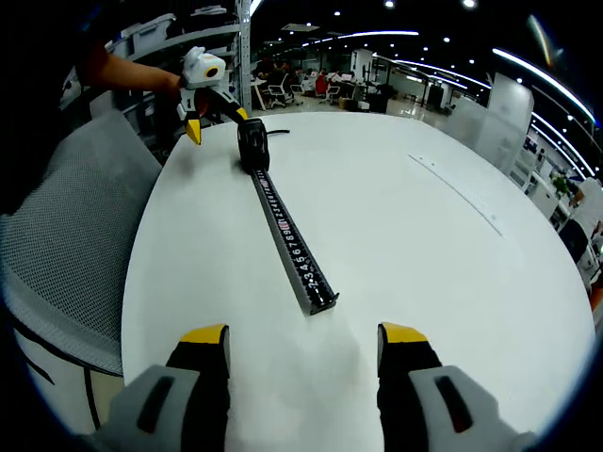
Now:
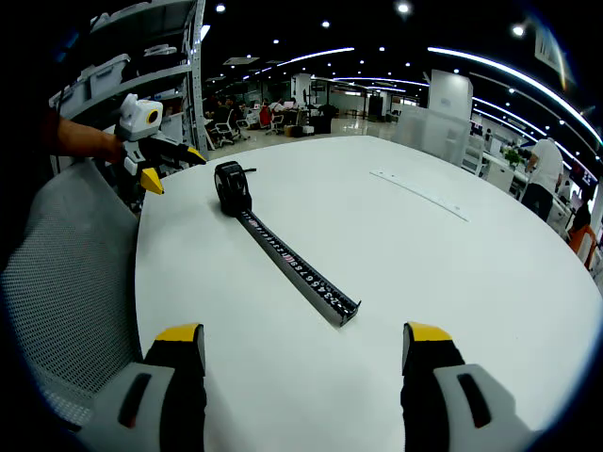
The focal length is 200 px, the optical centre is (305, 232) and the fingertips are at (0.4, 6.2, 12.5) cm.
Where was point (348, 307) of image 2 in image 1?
[324, 296]
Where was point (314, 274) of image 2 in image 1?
[303, 248]
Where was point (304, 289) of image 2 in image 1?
[286, 263]
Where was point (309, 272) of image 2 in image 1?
[299, 245]
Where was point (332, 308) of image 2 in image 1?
[306, 292]
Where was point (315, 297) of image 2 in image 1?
[294, 274]
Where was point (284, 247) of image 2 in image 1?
[284, 212]
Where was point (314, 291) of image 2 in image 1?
[294, 267]
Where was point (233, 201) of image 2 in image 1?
[249, 157]
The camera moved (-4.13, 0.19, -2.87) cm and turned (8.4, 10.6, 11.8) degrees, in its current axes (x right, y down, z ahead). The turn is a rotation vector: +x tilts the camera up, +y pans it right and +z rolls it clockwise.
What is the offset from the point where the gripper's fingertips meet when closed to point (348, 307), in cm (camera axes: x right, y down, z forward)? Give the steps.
Match in image 1: (324, 296)
Lens distortion: small
Corrected for the turn = (324, 296) rotated by (-8.4, -10.6, -11.8) degrees = (304, 328)
Disparity in x = 304 - 348 = -44 px
Pixels from centre = 304 - 305 = -1 px
Depth = (focal length · move right - pixels from centre · move ahead) / disparity = (200 · (-4.13) - (-1) · (-2.87)) / (-44) = (-826 - 2.87) / (-44) = -828.87 / (-44) = 18.8 cm
Right of the camera ≈ 4.3 cm
Down from the camera ≈ 7.5 cm
Offset = (right, down, depth) - fingertips = (4.3, 7.5, 18.8) - (0.4, 6.2, 12.5) = (3.9, 1.3, 6.3) cm
Is that point where the fingertips would close? no
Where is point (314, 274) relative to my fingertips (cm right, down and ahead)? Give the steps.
Match in image 1: (303, 248)
Lens distortion: small
Corrected for the turn = (303, 248) rotated by (-8.4, -10.6, -11.8) degrees = (272, 282)
Disparity in x = 272 - 314 = -42 px
Pixels from centre = 272 - 305 = -33 px
Depth = (focal length · move right - pixels from centre · move ahead) / disparity = (200 · (-4.13) - (-33) · (-2.87)) / (-42) = (-826 - 94.71) / (-42) = -920.71 / (-42) = 21.9 cm
Right of the camera = (x - centre x) · depth / focal length = (314 - 305) · 21.9 / 200 = 1.0 cm
Down from the camera = (y - centre y) · depth / focal length = (274 - 232) · 21.9 / 200 = 4.6 cm
Offset = (right, down, depth) - fingertips = (1.0, 4.6, 21.9) - (0.4, 6.2, 12.5) = (0.6, -1.6, 9.4) cm
Is that point where the fingertips would close? no
